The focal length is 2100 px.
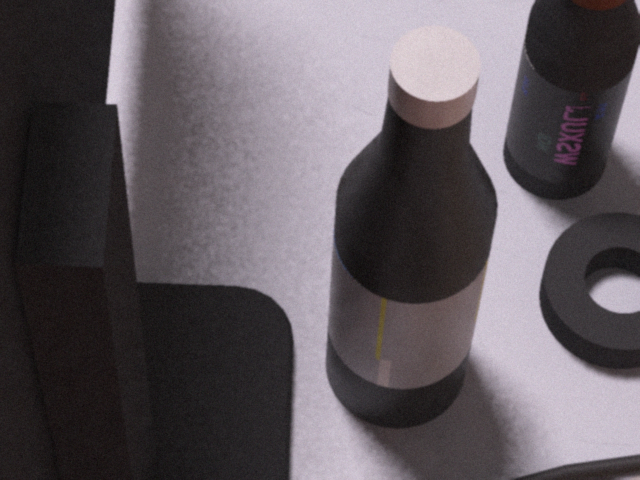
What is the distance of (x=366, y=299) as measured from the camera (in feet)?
2.595

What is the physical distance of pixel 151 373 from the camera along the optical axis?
2.890ft

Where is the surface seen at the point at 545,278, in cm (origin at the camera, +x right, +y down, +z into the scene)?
(9.6, 1.6, 89.7)

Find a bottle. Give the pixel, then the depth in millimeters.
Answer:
(411, 241), 751 millimeters

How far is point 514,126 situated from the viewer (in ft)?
2.999

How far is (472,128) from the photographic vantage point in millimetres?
955

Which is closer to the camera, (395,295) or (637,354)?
(395,295)

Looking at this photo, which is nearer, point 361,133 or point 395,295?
point 395,295

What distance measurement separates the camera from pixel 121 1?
0.984 metres

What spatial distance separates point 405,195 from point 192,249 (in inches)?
8.00

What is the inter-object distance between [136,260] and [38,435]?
244mm

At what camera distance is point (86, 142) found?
619 mm

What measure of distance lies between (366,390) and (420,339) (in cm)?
5.7

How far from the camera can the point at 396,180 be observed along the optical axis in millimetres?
736

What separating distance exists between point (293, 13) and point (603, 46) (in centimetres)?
19.3

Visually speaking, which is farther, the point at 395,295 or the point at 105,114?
the point at 395,295

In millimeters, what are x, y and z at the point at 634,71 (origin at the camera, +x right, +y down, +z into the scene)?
(145, -78, 972)

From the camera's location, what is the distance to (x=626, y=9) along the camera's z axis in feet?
2.741
